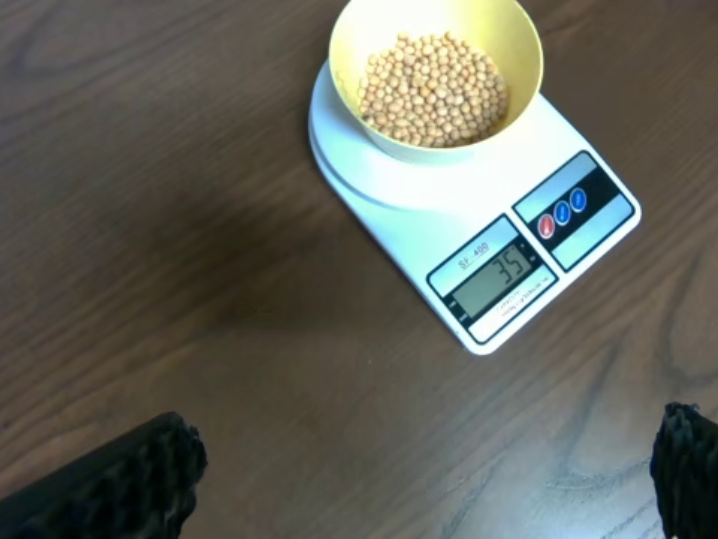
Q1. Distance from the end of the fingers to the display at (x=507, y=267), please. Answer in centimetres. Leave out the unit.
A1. 22.0

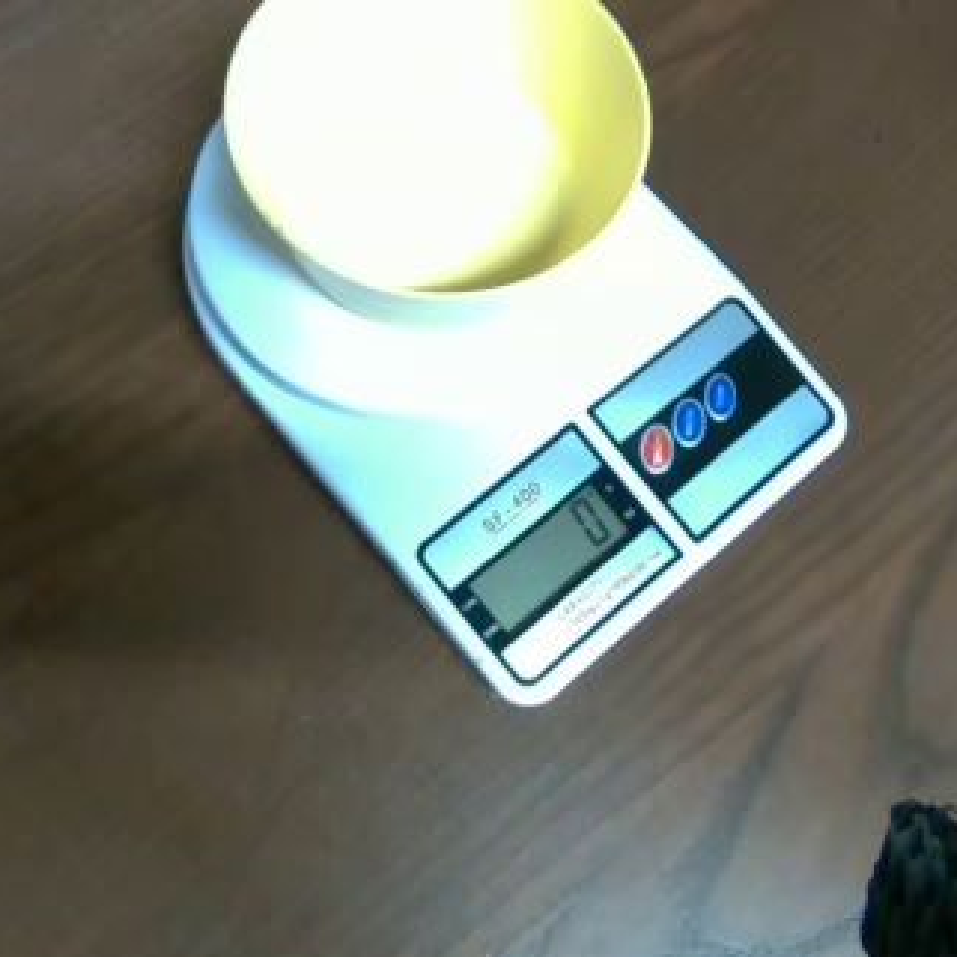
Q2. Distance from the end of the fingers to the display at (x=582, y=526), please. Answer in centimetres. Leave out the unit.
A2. 22.2

